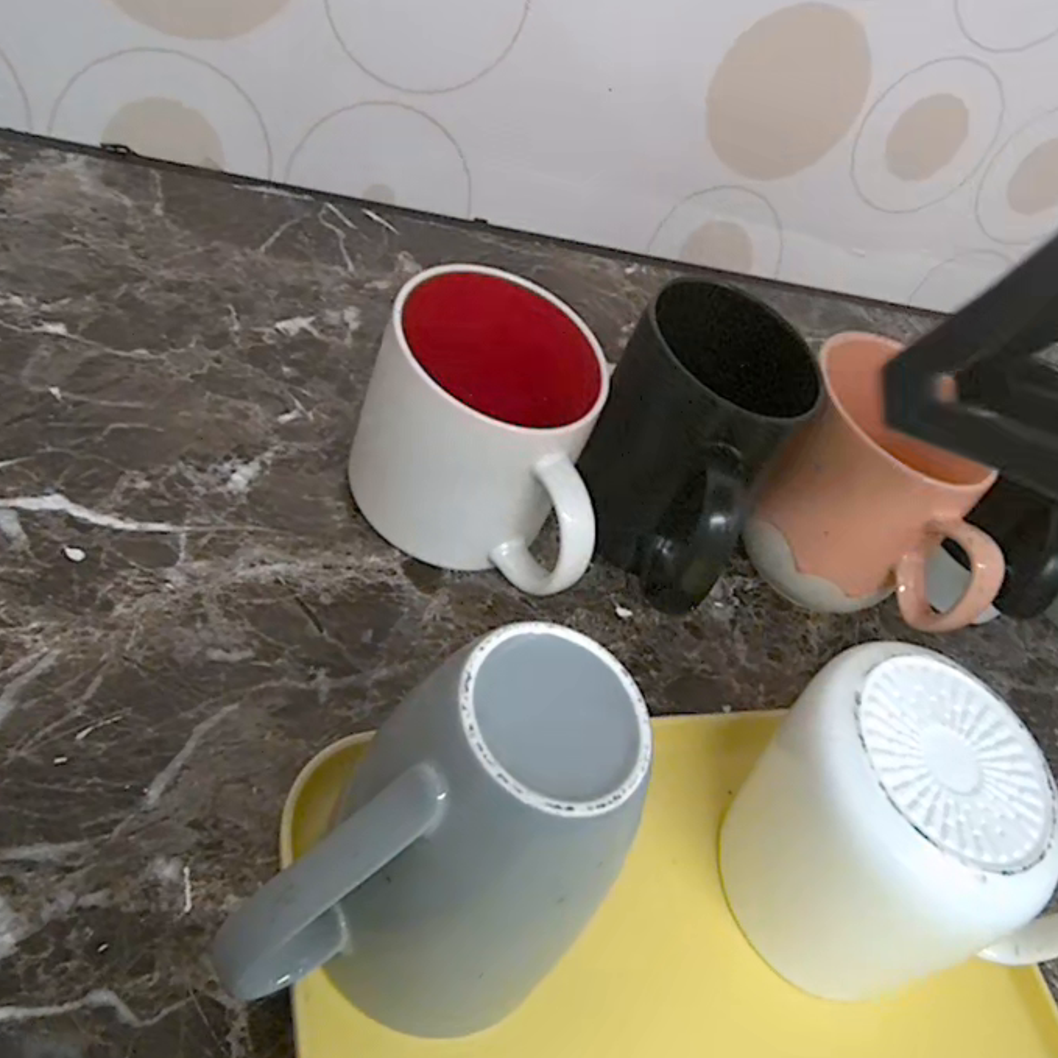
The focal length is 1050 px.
If the white mug at pixel (906, 842) were pushed sideways until it fit snugly against the black mug at pixel (730, 335), which way would it travel in the photo, left or right? Return JSON.

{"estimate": "left"}

If the white mug at pixel (906, 842) is towed to the right on screen, is it being pulled toward the black mug at pixel (730, 335)? Return JSON.

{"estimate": "no"}

Which statement about distance from the camera is true: the white mug at pixel (906, 842) is nearer or the black mug at pixel (730, 335) is nearer? Return JSON.

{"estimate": "the white mug is nearer"}

If a photographer sorted just the black mug at pixel (730, 335) and the white mug at pixel (906, 842) into near and far layers, would the black mug at pixel (730, 335) go in the background or the foreground? Return JSON.

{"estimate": "the background"}

